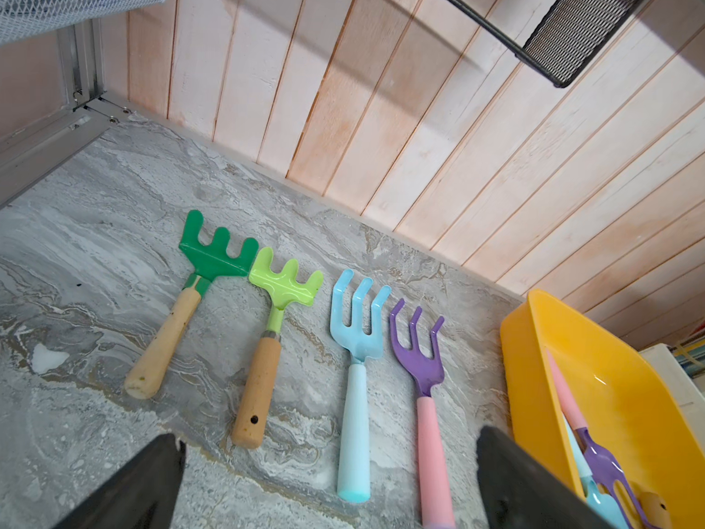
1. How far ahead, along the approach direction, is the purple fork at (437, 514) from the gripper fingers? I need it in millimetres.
73
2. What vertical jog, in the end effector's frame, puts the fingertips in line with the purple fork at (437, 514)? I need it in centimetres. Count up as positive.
-18.7
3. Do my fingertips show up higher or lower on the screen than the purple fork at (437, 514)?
higher
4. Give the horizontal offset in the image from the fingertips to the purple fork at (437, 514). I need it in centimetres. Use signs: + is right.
8.8
